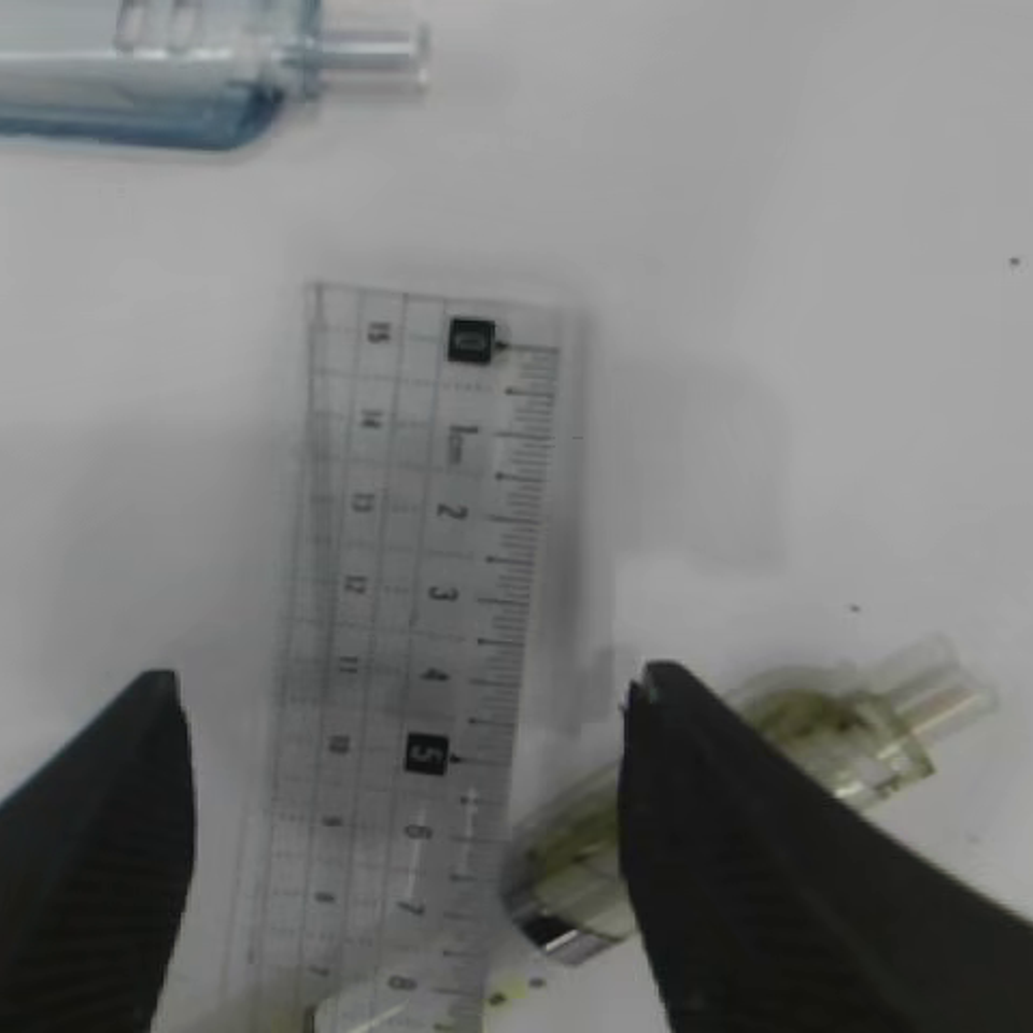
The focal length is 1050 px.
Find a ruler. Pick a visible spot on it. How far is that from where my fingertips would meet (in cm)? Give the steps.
Where the fingertips would meet: at (403, 697), depth ≈ 12.1 cm
Ruler: at (373, 855), depth ≈ 13.3 cm
Ahead = object depth − fingertip depth = 13.3 − 12.1 = 1.2 cm
Right of the fingertips ≈ -0.4 cm
Down from the fingertips ≈ 2.2 cm
Total distance = √(ahead² + right² + down²) = √(1.2² + (-0.4)² + 2.2²) = 2.5 cm
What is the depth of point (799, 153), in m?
0.12
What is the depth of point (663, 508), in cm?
12.8
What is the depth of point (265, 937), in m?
0.14
